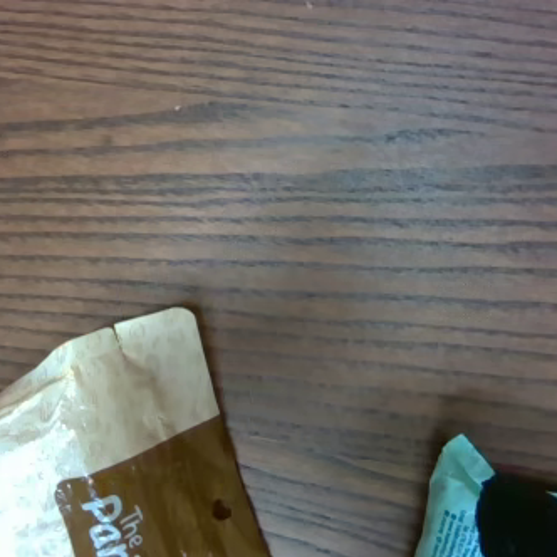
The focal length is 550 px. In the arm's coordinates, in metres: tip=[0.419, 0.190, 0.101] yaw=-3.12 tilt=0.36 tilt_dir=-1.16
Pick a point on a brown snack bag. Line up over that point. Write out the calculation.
Brown snack bag: at (91, 512)
Spot straight below the gripper: (261, 368)
Offset right in the picture ≈ -0.054 m
Offset up in the picture ≈ -0.043 m
Picture right, in the arm's axes = (cos(yaw), sin(yaw)) = (cos(-3.12), sin(-3.12)) = (-1.000, -0.022)
Picture up, in the arm's axes = (-sin(yaw), cos(yaw)) = (0.022, -1.000)
Move = offset right × picture right + offset up × picture up = -0.054 × (-1.000, -0.022) + (-0.043) × (0.022, -1.000) = (0.053, 0.044) m
Target = tip + move = (0.419, 0.190) + (0.053, 0.044) = (0.472, 0.234) m
Distance to move = √(0.053² + 0.044²) = 0.069 m
Already lined up (within 0.02 m)? 0.069 ≥ 0.02, so no
